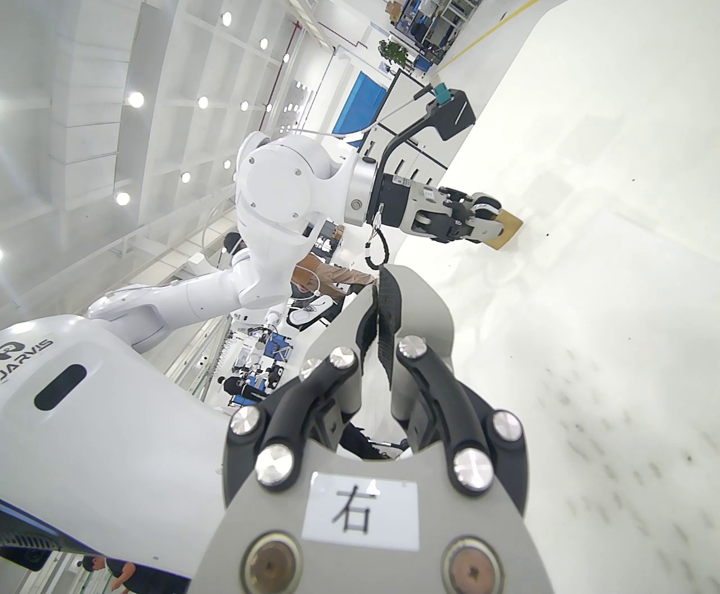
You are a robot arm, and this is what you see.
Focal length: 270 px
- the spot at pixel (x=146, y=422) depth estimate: 0.35 meters
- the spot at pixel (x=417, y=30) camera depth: 4.63 meters
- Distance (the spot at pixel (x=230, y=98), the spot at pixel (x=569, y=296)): 5.93 meters
